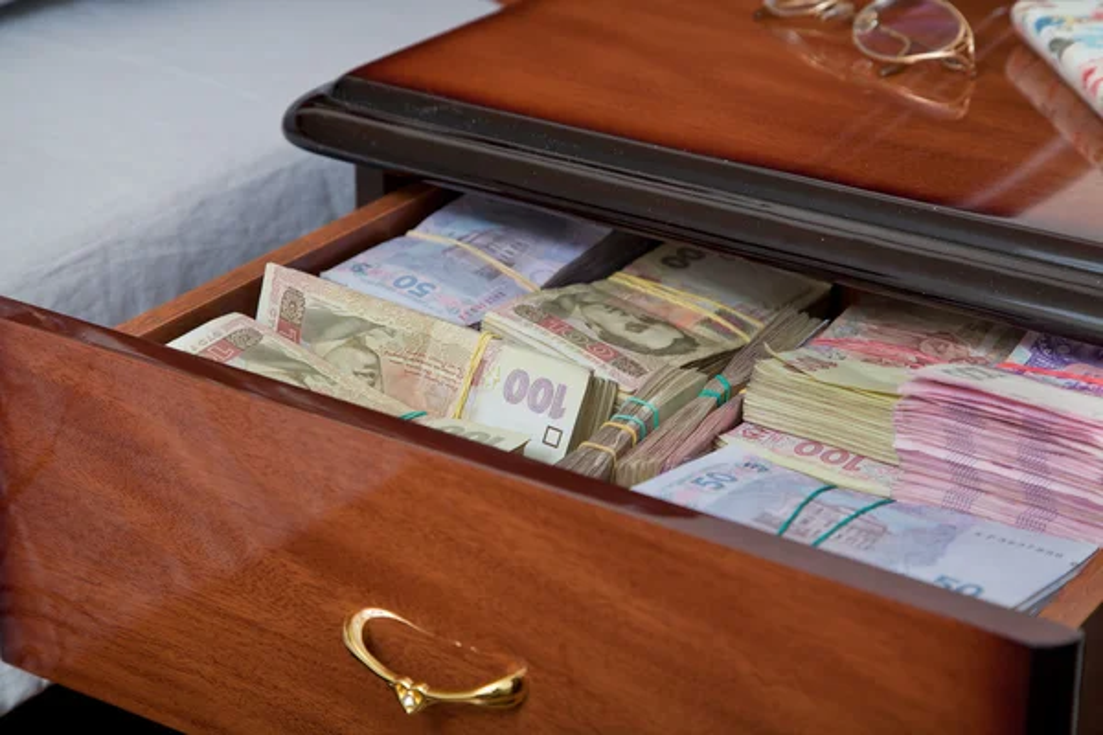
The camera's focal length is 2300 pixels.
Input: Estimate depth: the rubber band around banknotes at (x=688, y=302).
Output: Estimated at 84 centimetres.
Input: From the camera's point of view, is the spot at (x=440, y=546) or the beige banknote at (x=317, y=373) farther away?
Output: The beige banknote at (x=317, y=373) is further.
